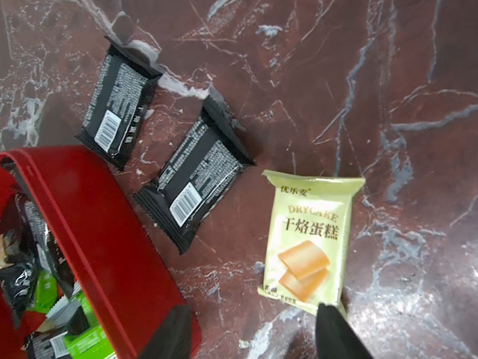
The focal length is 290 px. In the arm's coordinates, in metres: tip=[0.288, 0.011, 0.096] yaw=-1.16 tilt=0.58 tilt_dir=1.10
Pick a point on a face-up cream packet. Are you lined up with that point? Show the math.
Face-up cream packet: at (310, 240)
Going straight down, the gripper lands at: (302, 249)
Error right in the image ≈ 0.006 m
Error up in the image ≈ 0.005 m
Image right, in the arm's axes = (cos(yaw), sin(yaw)) = (cos(-1.16), sin(-1.16)) = (0.399, -0.917)
Image up, in the arm's axes = (-sin(yaw), cos(yaw)) = (0.917, 0.399)
Move = error right * image right + error up * image up = 0.006 * (0.399, -0.917) + 0.005 * (0.917, 0.399) = (0.007, -0.004) m
Goal = tip + move = (0.288, 0.011) + (0.007, -0.004) = (0.295, 0.007) m
Distance to move = sqrt(0.007^2 + (-0.004)^2) = 0.008 m
Lined up (within 0.02 m)? 0.008 < 0.02, so yes
